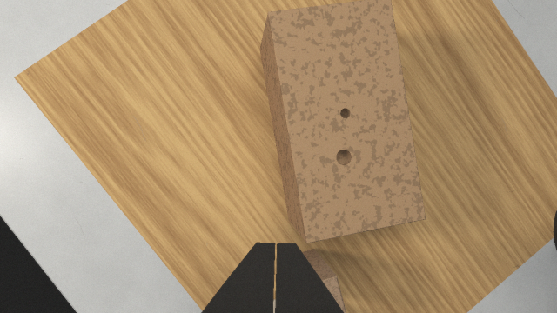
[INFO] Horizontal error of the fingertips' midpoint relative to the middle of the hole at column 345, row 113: 3.1 inches
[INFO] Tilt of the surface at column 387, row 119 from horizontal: 0°
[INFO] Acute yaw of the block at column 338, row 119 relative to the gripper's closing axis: 79°
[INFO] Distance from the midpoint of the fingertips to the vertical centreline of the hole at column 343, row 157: 2.3 inches
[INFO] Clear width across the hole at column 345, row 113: 0.2 inches
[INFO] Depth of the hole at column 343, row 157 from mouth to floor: 0.2 inches
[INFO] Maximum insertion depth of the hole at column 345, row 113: 0.2 inches
